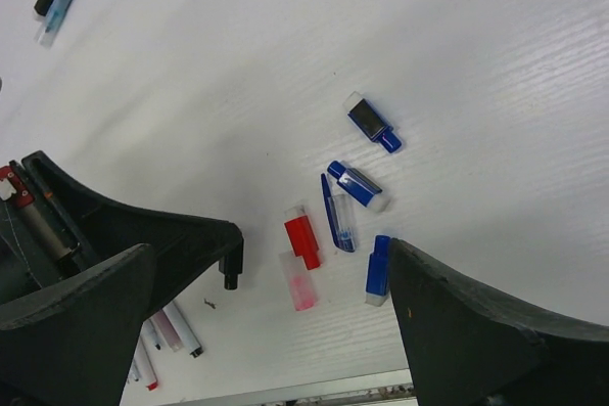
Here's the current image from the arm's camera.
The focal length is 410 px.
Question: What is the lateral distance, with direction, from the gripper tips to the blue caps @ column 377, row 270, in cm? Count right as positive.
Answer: 5.9

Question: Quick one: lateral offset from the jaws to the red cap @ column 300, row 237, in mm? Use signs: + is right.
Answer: 16

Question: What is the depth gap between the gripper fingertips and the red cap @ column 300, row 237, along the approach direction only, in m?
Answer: 0.064

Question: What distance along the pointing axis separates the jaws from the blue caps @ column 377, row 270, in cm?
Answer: 3.6

